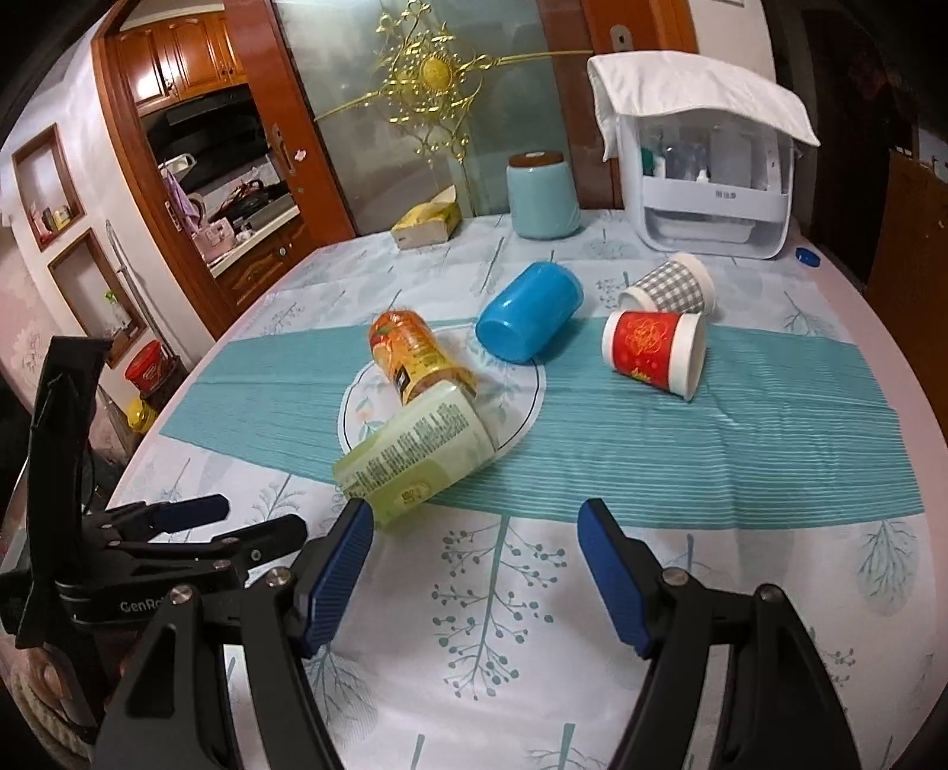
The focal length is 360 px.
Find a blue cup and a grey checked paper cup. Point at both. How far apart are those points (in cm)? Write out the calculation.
Blue cup: at (515, 327), depth ≈ 30.0 cm
Grey checked paper cup: at (679, 284), depth ≈ 28.0 cm
Difference across the image ≈ 16.0 cm
Depth difference = 30.0 - 28.0 = 2.0 cm
Straight-line distance = √(difference across the image² + depth difference²) = √(16.0² + 2.0²) = 16.1 cm
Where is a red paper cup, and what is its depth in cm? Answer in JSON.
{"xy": [656, 349], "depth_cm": 24.2}
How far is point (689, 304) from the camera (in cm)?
28.3
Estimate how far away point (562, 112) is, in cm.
49.7
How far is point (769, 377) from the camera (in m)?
0.254
